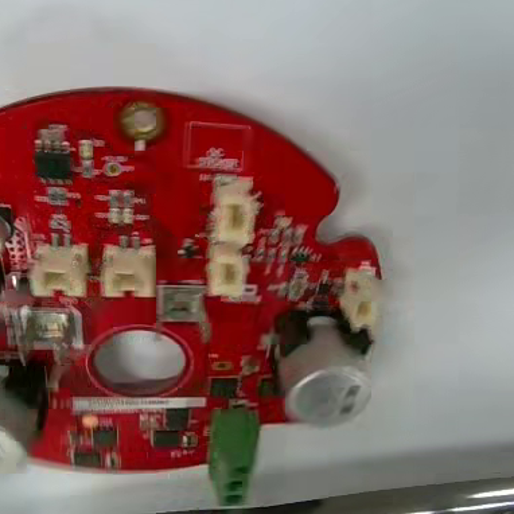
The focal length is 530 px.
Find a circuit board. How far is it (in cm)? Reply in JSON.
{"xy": [203, 234], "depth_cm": 8.9}
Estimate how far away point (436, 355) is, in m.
0.12
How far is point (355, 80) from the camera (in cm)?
9.1
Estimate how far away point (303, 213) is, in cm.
8.8
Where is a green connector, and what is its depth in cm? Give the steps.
Position in the image: (233, 440)
Opposite edges: (231, 505), (235, 408)
Apparent size = sqrt((235 - 231)**2 + (505 - 408)**2) = 97 px
Physical size ~ 2.2 cm
Distance from the camera = focal length * physical size / apparent size = 530 * 2.2 / 97 = 12.0 cm
